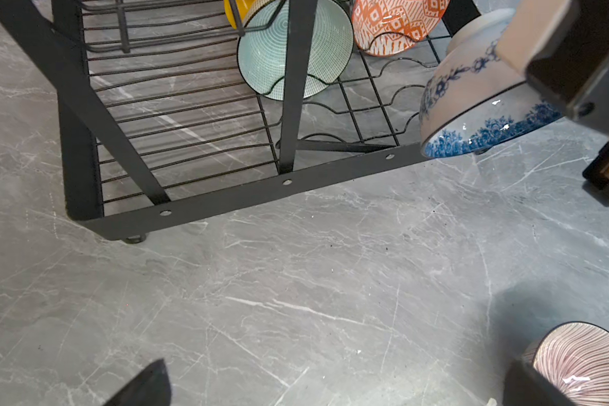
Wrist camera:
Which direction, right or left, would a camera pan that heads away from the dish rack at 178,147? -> Right.
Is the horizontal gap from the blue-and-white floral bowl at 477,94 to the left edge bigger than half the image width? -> Yes.
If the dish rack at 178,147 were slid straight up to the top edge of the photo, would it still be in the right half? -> No.
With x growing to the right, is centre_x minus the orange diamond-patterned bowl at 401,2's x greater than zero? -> No.
